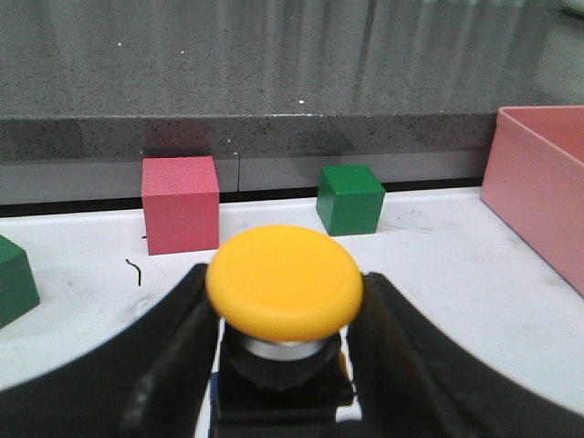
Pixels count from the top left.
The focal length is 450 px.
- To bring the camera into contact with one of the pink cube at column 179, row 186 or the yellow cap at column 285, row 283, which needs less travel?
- The yellow cap
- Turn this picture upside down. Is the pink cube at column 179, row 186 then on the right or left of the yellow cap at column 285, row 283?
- Right
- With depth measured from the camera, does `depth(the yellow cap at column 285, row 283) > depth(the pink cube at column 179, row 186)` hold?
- No
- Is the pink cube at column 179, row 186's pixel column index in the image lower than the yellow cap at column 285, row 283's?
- Yes
